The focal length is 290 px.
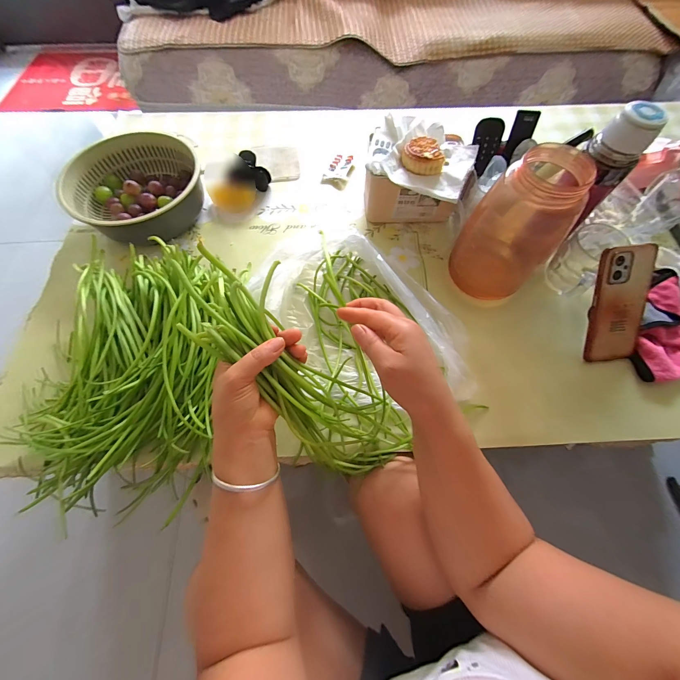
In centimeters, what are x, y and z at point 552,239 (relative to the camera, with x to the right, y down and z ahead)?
(27.1, -12.8, 37.4)

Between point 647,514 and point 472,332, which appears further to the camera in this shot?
point 647,514

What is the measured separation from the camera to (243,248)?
519 millimetres

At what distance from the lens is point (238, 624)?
261 millimetres

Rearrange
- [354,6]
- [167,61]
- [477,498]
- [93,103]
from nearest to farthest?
[477,498]
[167,61]
[354,6]
[93,103]

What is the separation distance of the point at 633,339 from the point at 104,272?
780mm

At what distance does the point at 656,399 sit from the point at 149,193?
0.885 meters

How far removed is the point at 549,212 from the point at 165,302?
0.490 metres

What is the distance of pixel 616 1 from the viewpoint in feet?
3.617

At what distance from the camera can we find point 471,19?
3.282 feet

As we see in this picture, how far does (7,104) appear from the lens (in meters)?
1.645

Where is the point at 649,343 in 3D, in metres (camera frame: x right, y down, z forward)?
(0.452, 0.006, 0.429)

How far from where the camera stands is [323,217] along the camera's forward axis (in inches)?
22.17

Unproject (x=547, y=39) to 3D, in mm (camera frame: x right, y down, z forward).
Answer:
(661, -960, 936)

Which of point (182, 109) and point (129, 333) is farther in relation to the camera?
point (182, 109)

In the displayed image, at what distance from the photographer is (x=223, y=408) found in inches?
10.89

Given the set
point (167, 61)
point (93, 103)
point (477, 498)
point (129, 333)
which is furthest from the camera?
point (93, 103)

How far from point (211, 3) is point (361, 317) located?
1.439m

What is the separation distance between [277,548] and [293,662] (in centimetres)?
9.1

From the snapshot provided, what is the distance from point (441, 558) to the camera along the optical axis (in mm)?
324

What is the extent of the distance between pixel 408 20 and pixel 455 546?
1.532 m

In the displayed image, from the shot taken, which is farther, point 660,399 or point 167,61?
point 167,61

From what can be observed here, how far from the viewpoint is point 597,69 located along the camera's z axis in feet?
3.256
